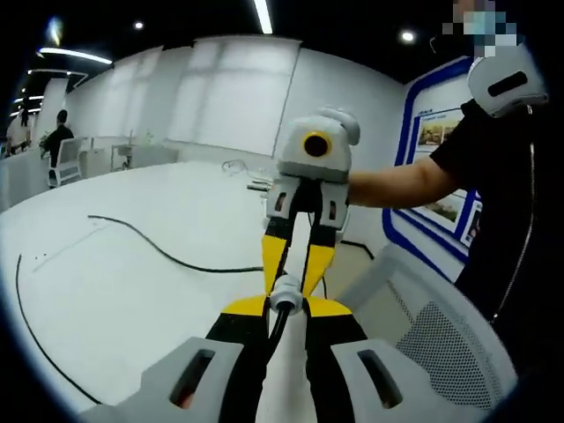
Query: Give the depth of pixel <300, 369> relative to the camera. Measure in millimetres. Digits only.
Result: 181
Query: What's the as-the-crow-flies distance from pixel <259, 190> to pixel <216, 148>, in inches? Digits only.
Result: 65.4
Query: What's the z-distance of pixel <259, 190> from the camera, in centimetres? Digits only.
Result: 108.8
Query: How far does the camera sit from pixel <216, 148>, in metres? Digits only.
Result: 2.336
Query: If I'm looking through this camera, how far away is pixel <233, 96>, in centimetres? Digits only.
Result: 211.1
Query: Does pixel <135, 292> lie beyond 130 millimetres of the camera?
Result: Yes.
